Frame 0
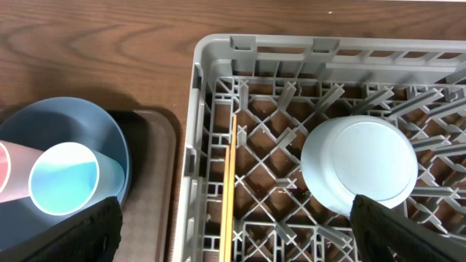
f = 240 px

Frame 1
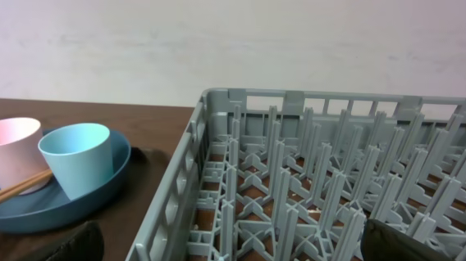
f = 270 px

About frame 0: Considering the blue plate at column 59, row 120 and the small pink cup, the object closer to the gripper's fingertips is the small pink cup.
